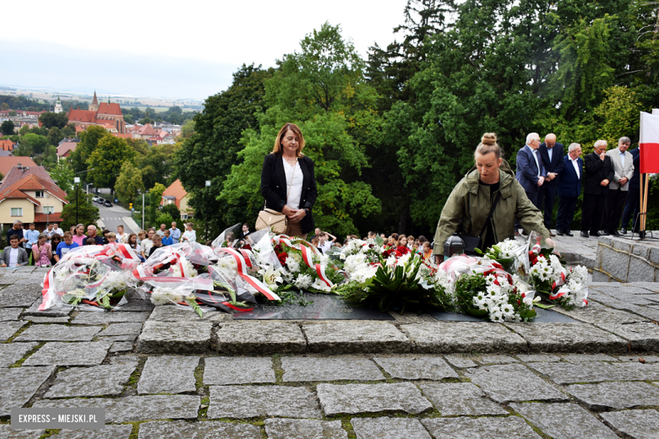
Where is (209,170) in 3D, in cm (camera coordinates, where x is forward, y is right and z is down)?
(3134, -704, -291)

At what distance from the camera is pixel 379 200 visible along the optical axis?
2711cm

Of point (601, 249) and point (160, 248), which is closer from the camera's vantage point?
point (160, 248)

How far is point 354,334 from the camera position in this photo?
147 inches

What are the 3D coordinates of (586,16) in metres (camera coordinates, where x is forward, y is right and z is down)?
(22.19, 10.72, -8.47)

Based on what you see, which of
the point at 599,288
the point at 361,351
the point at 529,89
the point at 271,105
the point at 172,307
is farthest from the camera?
the point at 271,105

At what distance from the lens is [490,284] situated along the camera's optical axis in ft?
14.7

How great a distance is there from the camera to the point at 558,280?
502cm

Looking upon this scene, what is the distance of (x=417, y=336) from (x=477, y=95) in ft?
68.6

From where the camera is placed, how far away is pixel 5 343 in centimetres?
345

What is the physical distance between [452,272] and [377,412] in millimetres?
2312

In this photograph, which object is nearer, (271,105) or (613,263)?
(613,263)

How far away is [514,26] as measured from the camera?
80.2 ft

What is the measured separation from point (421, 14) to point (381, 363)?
32.0 m

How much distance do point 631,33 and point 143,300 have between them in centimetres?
2384

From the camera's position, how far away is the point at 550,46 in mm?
23938

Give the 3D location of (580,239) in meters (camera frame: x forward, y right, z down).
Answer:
(11.28, 5.31, 0.42)

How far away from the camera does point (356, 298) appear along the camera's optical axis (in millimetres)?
4641

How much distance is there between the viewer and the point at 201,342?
11.4 feet

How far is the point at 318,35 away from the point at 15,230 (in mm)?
18937

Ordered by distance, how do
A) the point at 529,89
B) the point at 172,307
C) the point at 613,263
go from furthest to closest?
the point at 529,89 > the point at 613,263 > the point at 172,307

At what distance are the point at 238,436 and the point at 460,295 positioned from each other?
8.68ft

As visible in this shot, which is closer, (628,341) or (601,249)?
(628,341)
